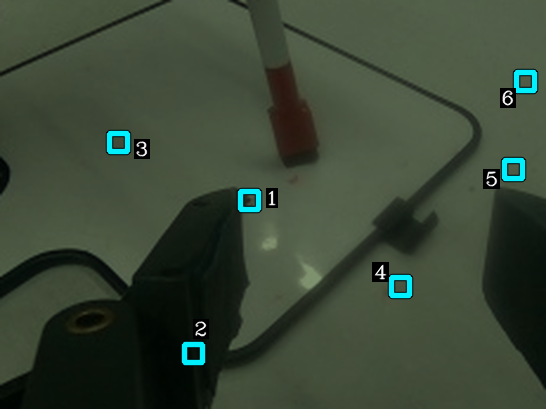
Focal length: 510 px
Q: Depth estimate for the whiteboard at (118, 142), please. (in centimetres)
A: 22.8
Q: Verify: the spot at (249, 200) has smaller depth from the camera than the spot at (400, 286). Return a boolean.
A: false
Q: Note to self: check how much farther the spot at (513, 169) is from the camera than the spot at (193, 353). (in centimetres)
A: 12.6
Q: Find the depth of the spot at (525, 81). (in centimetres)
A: 24.3
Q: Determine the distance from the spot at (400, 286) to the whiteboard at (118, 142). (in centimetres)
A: 13.4
